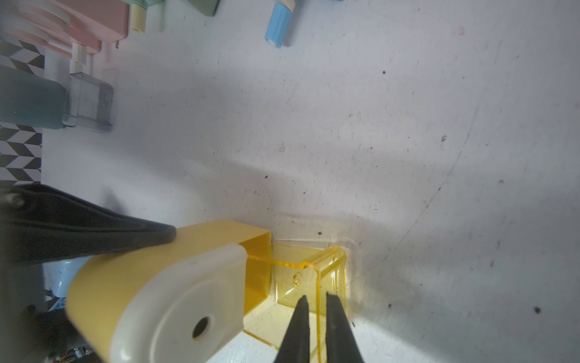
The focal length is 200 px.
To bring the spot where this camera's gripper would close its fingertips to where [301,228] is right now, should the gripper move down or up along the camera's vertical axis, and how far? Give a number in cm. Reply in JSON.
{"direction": "up", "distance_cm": 2.5}

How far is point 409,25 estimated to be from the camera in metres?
0.104

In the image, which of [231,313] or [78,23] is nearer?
[231,313]

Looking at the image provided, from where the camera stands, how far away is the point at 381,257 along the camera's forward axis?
11.1 centimetres

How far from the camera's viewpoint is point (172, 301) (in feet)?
0.249

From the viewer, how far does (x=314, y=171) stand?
5.04 inches

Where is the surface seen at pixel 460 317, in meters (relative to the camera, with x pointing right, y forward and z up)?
(0.076, 0.095, -0.058)

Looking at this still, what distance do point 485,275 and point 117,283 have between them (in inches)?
6.32

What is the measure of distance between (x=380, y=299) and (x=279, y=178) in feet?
0.295

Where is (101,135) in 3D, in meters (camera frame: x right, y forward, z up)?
(-0.268, 0.275, 0.064)

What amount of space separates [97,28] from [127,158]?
0.473 feet

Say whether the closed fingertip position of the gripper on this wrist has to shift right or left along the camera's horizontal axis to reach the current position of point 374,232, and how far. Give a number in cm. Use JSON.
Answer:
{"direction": "right", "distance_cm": 3.7}

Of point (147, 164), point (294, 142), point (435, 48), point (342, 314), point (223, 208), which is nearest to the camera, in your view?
point (342, 314)

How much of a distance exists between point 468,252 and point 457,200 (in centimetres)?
2.3

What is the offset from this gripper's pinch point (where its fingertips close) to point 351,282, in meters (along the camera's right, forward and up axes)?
(0.026, 0.024, -0.001)

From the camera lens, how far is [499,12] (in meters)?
0.087

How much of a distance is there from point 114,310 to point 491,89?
177 millimetres

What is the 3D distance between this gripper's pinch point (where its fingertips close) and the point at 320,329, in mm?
13

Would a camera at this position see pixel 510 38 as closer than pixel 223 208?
Yes

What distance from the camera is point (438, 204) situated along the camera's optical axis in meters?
0.099

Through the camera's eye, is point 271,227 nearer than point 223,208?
Yes

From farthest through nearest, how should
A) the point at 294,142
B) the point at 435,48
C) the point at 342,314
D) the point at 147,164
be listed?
the point at 147,164, the point at 294,142, the point at 435,48, the point at 342,314

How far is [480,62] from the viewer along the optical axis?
9.1 cm

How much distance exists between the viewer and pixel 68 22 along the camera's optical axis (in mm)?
224

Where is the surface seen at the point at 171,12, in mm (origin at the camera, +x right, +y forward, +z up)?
(-124, 199, 158)

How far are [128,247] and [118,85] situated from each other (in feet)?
0.824

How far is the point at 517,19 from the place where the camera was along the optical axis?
0.085m
